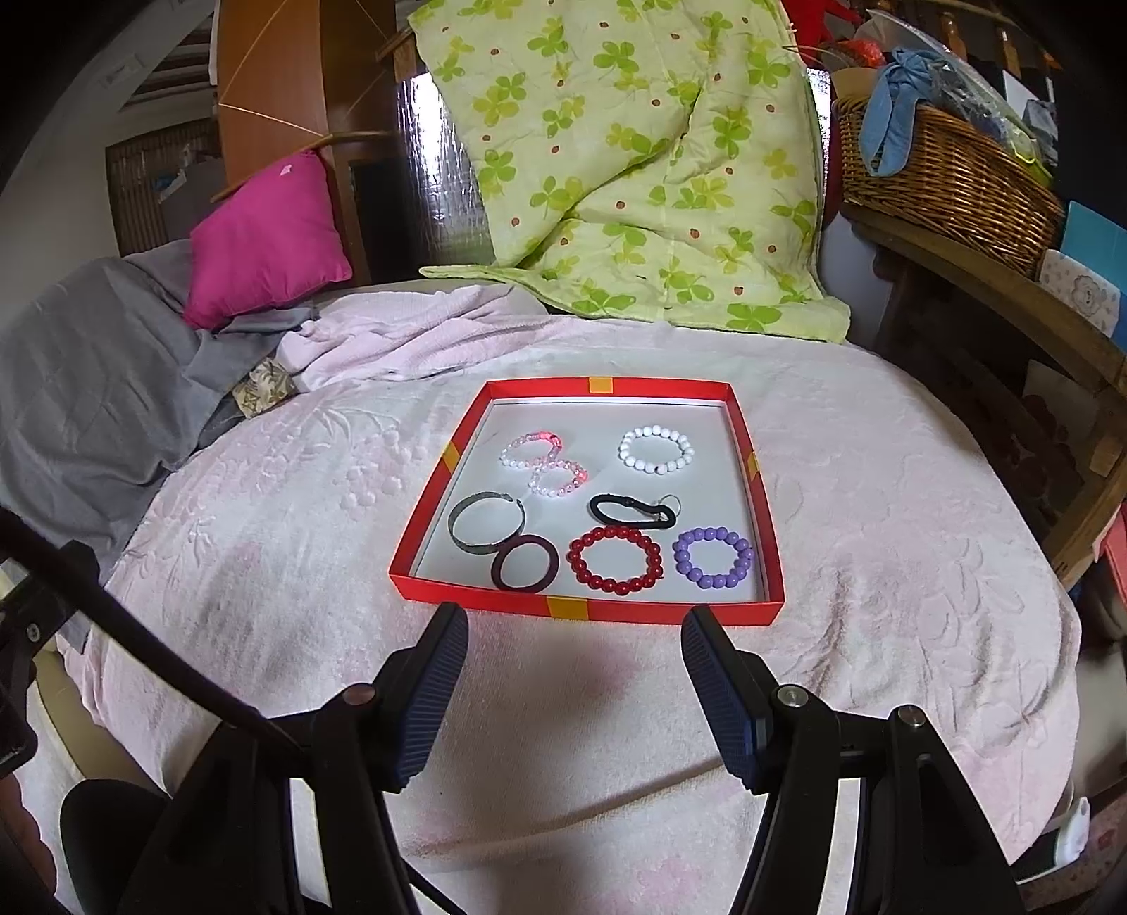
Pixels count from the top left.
The tray @ (718, 490) has a width of 11 inches.
